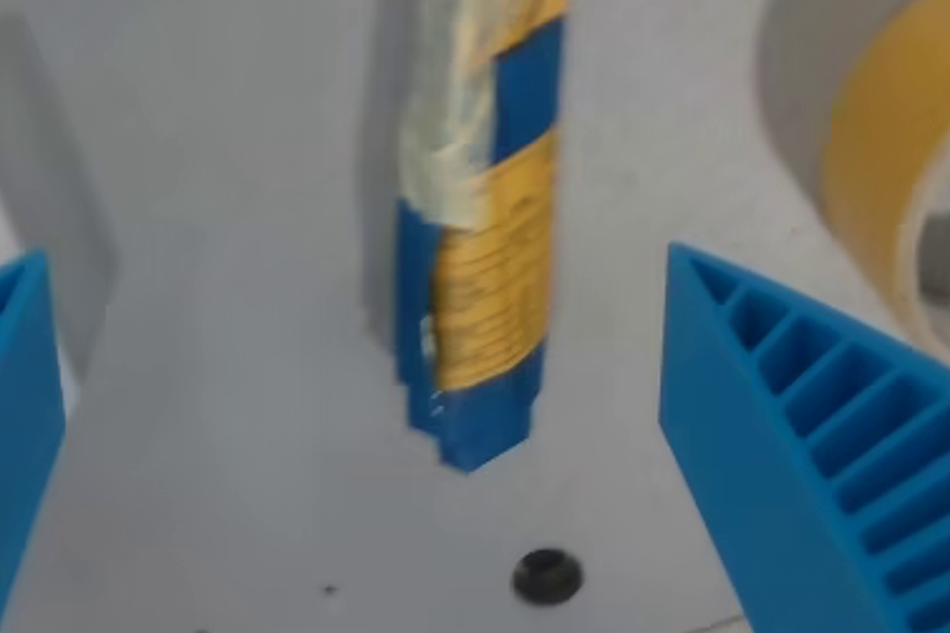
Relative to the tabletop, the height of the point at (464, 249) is 36 millimeters.
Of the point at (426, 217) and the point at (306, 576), the point at (426, 217) is higher.
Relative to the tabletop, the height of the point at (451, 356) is 36 millimeters.
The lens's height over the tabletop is 321 millimeters.
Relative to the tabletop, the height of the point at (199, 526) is 0 millimeters.
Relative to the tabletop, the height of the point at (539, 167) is 21 millimeters.
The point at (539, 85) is 20 millimeters above the tabletop.
